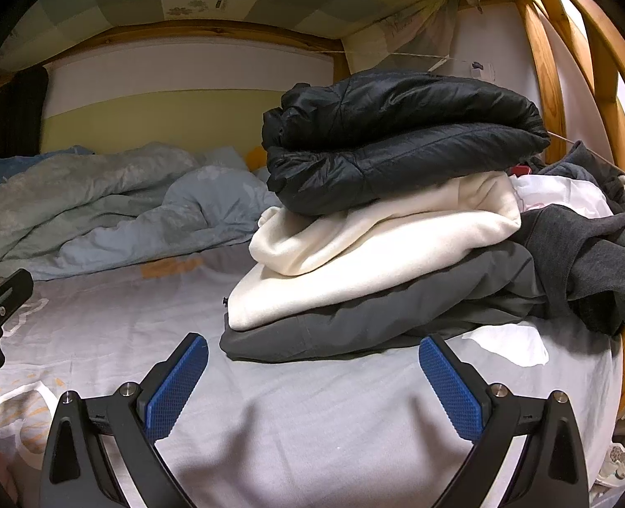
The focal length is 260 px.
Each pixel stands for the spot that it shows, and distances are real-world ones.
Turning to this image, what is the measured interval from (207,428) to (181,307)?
6.98 inches

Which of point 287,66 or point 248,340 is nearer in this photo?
point 248,340

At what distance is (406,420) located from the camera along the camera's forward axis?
0.124 meters

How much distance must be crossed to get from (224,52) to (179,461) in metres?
1.291

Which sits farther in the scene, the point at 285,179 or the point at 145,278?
the point at 145,278

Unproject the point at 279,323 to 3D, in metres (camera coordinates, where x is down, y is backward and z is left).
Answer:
(0.056, -0.198, 0.026)

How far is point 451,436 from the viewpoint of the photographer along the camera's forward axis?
106 millimetres

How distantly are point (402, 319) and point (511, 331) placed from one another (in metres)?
0.126

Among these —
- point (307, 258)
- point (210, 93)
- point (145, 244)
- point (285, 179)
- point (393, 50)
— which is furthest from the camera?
point (210, 93)

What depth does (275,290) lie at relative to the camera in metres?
0.216

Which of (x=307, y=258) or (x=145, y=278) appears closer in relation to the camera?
(x=307, y=258)

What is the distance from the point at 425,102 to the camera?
158 millimetres

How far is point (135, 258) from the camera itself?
39.8 centimetres

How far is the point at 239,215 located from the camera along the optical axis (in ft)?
1.871

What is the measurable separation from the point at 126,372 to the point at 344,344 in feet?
0.608

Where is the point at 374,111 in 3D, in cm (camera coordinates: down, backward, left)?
(-10.8, -16.7, -4.7)

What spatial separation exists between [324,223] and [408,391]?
145 millimetres

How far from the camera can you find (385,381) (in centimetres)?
15.7

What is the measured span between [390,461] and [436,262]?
0.148m

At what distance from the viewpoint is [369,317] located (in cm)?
18.8

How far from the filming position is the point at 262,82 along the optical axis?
0.958 metres

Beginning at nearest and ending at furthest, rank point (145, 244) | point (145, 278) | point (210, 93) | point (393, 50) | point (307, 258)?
point (307, 258)
point (145, 278)
point (145, 244)
point (393, 50)
point (210, 93)

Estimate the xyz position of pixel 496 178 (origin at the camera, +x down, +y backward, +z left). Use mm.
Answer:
(-68, -176, -163)
